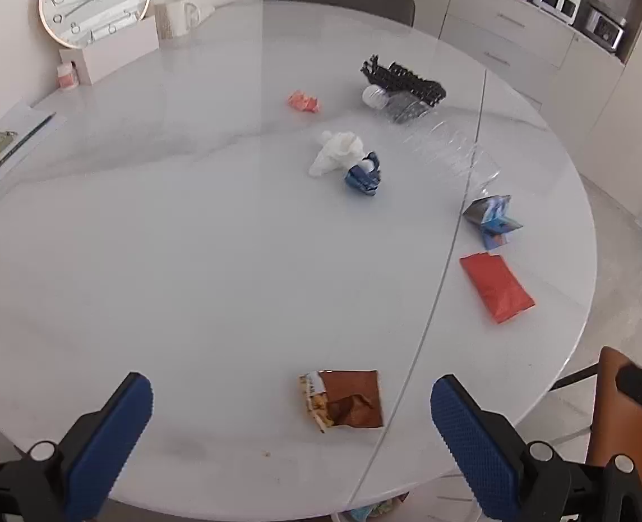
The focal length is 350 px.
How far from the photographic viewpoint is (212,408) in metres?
0.23

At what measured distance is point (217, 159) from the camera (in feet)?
1.26

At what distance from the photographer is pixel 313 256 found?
32.1 cm

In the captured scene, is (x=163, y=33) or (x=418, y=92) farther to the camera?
(x=163, y=33)

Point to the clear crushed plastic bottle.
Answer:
(438,137)

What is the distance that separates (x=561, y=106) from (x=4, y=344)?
8.634ft

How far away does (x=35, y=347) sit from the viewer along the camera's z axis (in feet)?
0.74

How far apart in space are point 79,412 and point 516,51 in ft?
8.04

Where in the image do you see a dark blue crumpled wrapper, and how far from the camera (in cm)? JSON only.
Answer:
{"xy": [360, 181], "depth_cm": 35.1}

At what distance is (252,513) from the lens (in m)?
0.19

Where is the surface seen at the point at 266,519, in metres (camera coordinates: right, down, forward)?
(-0.035, 0.181, 0.190)

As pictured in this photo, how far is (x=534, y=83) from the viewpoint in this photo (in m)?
1.68

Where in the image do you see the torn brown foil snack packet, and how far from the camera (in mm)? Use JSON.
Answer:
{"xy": [345, 398], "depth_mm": 232}

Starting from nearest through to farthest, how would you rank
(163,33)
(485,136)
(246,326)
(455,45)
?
(246,326) → (485,136) → (163,33) → (455,45)

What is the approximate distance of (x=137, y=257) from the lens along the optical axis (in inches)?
11.65

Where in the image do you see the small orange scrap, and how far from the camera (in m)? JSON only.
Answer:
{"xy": [303, 101], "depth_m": 0.451}

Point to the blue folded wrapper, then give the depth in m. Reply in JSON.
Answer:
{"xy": [491, 213], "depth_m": 0.353}

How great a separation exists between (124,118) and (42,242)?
0.788 ft

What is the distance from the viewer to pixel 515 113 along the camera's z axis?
601 millimetres

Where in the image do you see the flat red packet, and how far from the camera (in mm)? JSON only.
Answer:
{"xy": [497, 286], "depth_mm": 311}

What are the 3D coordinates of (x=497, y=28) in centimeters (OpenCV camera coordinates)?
(110.2, -142.2, 154.0)

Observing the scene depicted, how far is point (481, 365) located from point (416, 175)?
0.24 meters

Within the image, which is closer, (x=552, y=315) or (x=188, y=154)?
(x=552, y=315)
